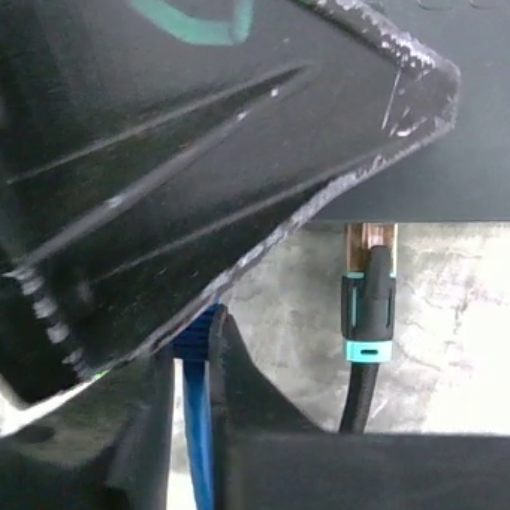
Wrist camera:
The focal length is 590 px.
In the photo, the teal-collared connector at 368,299 is found to the right of the gripper.
The image puts the teal-collared connector at 368,299 at a depth of 14 cm.
